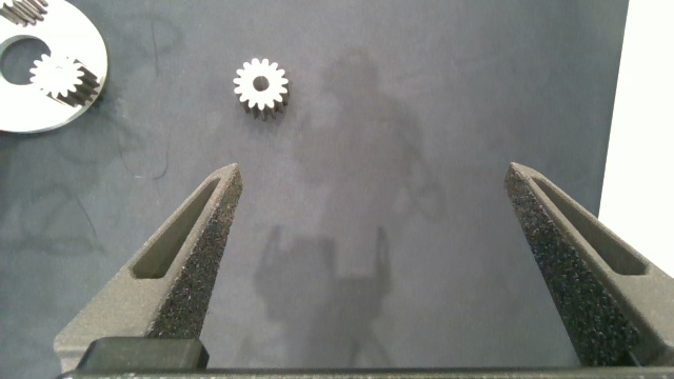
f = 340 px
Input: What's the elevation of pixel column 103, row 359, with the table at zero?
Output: about 277 mm
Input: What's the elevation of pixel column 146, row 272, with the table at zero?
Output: about 258 mm
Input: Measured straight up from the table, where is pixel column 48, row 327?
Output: about 0 mm
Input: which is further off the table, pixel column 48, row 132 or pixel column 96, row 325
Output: pixel column 96, row 325
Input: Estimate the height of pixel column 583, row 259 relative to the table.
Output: about 267 mm
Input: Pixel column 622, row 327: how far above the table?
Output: about 278 mm
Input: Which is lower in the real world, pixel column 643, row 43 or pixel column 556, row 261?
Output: pixel column 643, row 43
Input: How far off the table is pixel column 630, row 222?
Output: about 20 mm
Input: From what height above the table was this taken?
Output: about 345 mm
